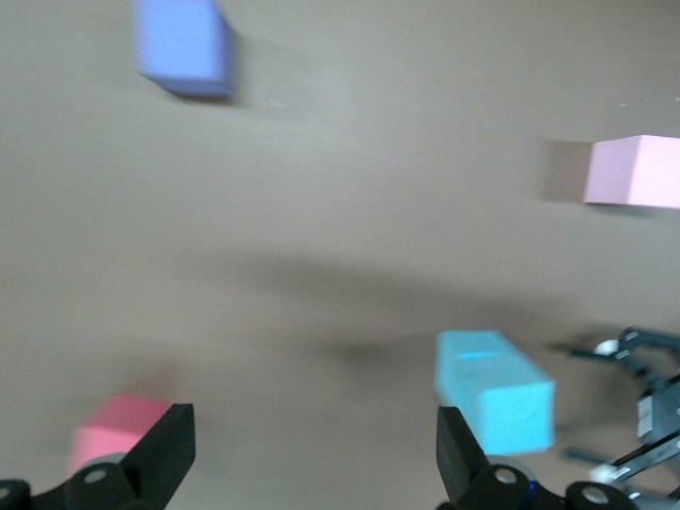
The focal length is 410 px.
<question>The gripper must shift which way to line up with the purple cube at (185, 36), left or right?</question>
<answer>That's left.</answer>
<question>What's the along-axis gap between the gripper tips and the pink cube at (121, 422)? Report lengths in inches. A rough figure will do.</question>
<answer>Around 8 inches forward.</answer>
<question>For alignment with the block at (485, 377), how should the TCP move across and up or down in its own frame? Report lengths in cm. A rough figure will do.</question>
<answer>The gripper should go 13 centimeters right and 5 centimeters down.</answer>
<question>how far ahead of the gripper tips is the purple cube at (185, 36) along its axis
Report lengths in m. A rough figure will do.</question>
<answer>Approximately 0.17 meters.</answer>
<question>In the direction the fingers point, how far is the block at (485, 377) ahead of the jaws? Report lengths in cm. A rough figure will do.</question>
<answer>Estimated 17 centimeters.</answer>
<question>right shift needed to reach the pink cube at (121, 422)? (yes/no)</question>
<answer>no</answer>
